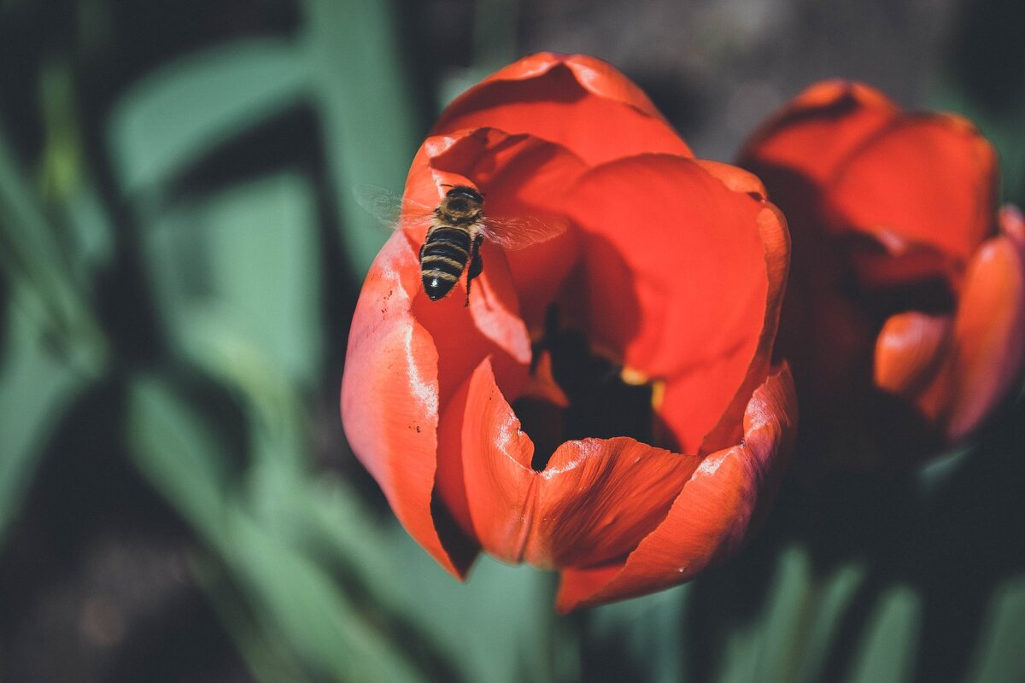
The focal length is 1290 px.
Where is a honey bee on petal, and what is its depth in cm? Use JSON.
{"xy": [452, 232], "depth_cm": 14.7}
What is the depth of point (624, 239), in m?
0.164
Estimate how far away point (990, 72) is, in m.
0.192
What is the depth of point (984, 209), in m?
0.159
